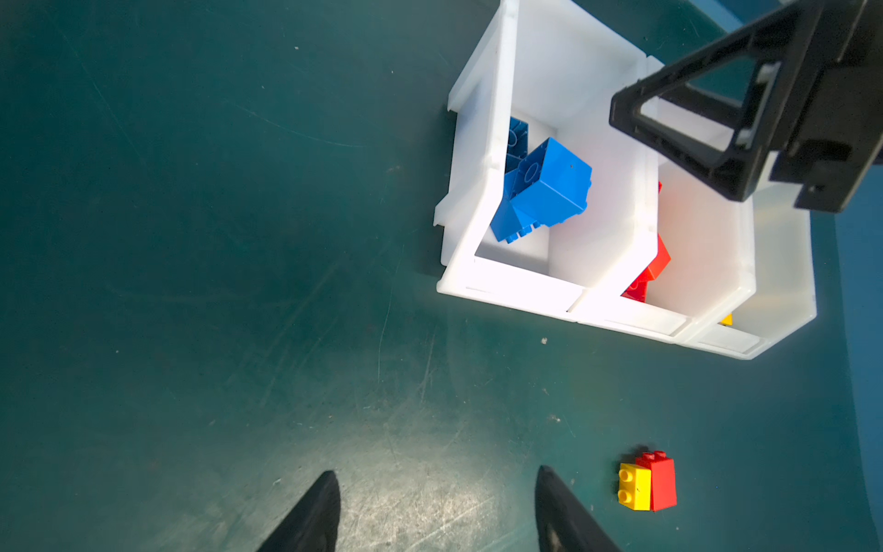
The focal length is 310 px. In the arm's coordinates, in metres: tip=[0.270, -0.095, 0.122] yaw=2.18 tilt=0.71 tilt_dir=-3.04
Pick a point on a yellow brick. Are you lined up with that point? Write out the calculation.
Yellow brick: pixel (633, 495)
Going straight down, the gripper lands at: (365, 401)
Offset right in the picture ≈ 0.226 m
Offset up in the picture ≈ -0.088 m
Picture right, in the arm's axes = (cos(yaw), sin(yaw)) = (cos(2.18), sin(2.18)) = (-0.572, 0.820)
Picture up, in the arm's axes = (-sin(yaw), cos(yaw)) = (-0.820, -0.572)
Move = offset right × picture right + offset up × picture up = 0.226 × (-0.572, 0.820) + (-0.088) × (-0.820, -0.572) = (-0.057, 0.236) m
Target = tip + move = (0.270, -0.095) + (-0.057, 0.236) = (0.213, 0.141) m
Length of the move = √((-0.057)² + 0.236²) = 0.243 m
Lined up (within 0.02 m)? 0.243 ≥ 0.02, so no
